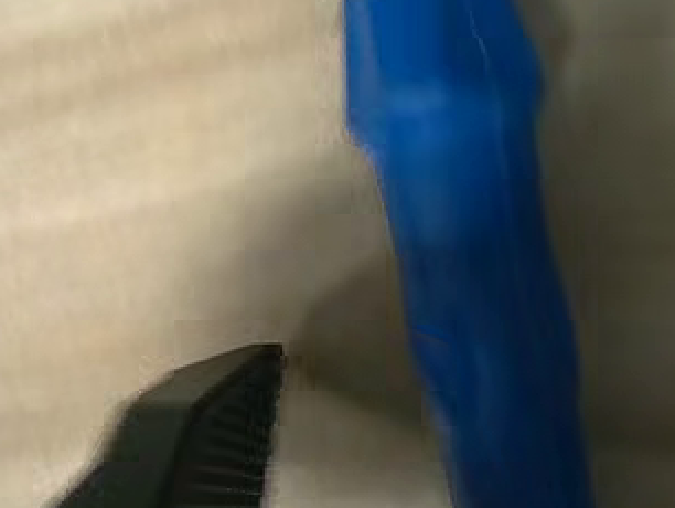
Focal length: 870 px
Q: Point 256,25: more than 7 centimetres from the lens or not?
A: yes
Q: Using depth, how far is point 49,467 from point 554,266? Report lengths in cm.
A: 6.8 centimetres
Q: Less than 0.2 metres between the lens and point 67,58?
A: yes
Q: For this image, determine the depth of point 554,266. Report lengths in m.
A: 0.093 metres
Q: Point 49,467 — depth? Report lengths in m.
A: 0.115 metres
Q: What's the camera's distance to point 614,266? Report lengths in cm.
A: 9.7 centimetres
